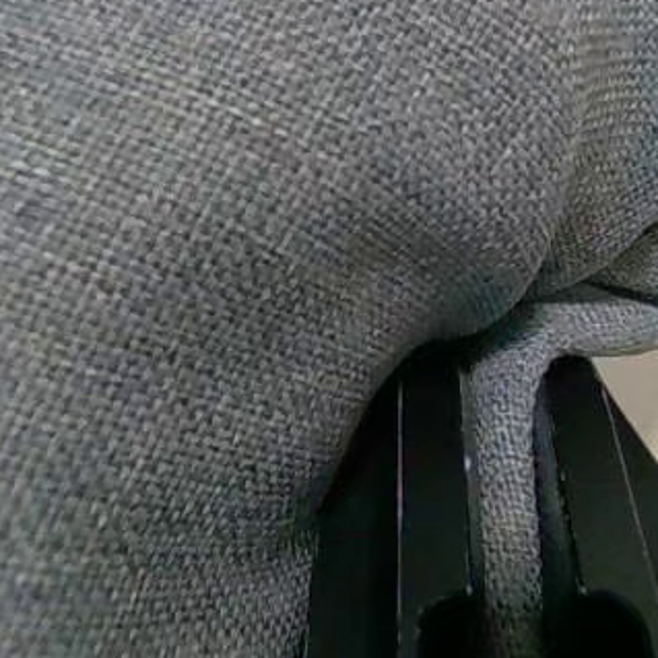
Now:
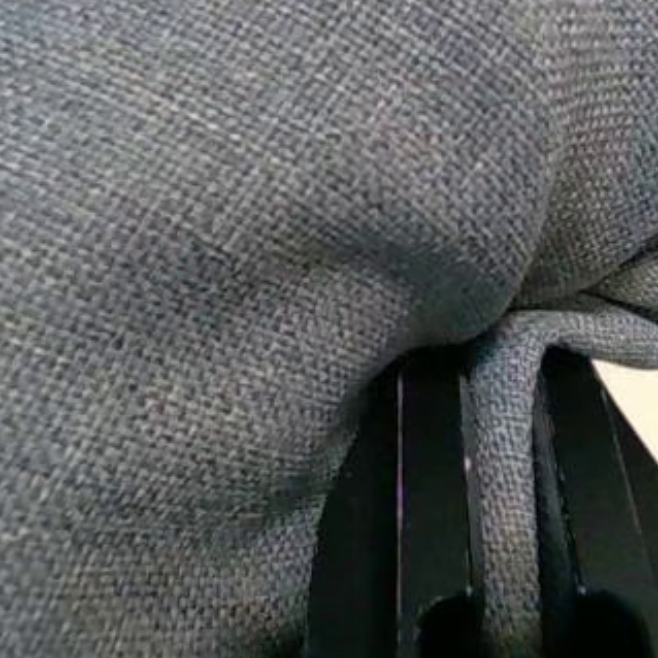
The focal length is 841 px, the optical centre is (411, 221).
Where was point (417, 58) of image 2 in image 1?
moved
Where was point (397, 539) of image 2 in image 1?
on the gripper
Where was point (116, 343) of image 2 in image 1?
moved
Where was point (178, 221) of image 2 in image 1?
moved
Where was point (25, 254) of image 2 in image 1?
moved
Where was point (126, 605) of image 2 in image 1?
moved
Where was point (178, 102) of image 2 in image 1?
moved
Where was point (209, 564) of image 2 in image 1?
moved
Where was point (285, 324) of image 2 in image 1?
moved
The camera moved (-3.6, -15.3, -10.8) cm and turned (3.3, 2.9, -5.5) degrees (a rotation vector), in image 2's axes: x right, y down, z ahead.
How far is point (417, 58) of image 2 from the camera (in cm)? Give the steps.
Match in image 1: it moved, so can't triangulate
Depth ≈ 6.6 cm
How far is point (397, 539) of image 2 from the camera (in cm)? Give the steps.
Match in image 1: it moves with the camera, so can't triangulate
Depth ≈ 7.0 cm
